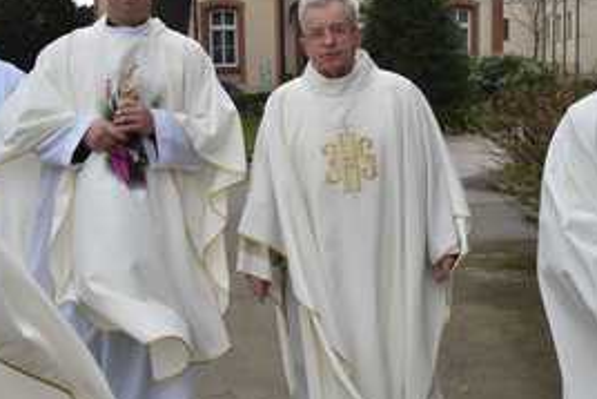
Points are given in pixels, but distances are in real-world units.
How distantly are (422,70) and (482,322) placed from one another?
19.9 m

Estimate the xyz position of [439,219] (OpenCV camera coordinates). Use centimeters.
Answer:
(60, 9, 524)

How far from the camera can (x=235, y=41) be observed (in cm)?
4411

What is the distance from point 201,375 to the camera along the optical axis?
24.2ft

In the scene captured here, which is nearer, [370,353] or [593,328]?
[593,328]

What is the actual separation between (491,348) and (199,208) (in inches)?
116

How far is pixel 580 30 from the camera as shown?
63989 millimetres

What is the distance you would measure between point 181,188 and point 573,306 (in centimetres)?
275

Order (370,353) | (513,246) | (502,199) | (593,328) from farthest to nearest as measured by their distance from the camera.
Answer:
(502,199)
(513,246)
(370,353)
(593,328)

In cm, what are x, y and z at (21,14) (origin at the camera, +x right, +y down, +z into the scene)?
(-667, -444, 2968)

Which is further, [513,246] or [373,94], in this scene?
[513,246]

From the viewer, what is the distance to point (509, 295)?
368 inches

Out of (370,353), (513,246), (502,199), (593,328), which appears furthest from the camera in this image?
(502,199)

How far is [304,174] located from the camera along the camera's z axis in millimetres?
5250

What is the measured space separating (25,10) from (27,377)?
2761cm

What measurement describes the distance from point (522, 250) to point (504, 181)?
1052 mm

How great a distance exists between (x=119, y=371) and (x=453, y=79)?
23.6 meters

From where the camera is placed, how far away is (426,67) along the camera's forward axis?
28016mm

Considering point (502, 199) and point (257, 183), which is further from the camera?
point (502, 199)

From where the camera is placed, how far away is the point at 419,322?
5.15 m

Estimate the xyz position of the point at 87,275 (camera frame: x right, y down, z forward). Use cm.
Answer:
(-89, 32, 516)

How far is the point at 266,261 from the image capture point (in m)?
5.31

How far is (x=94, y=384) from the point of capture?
3.19m
